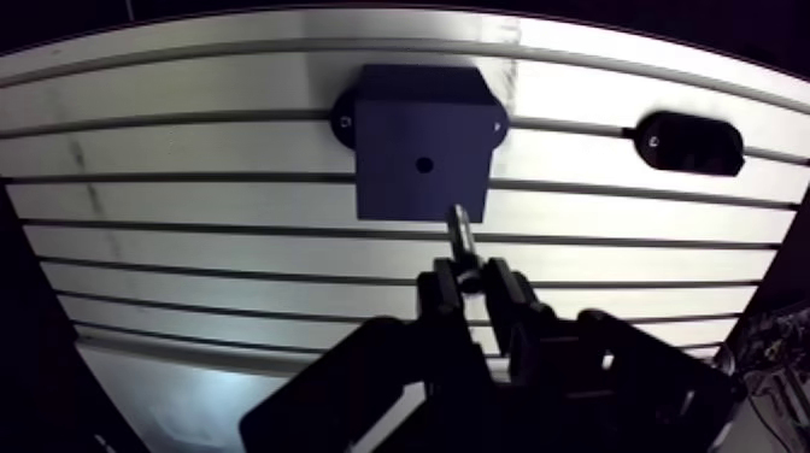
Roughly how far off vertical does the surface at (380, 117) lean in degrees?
approximately 89 deg
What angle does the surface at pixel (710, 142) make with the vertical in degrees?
approximately 22 deg
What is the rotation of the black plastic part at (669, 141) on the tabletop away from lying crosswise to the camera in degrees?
approximately 4 deg
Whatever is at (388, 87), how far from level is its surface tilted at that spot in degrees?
approximately 90 deg
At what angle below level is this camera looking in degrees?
approximately 54 deg
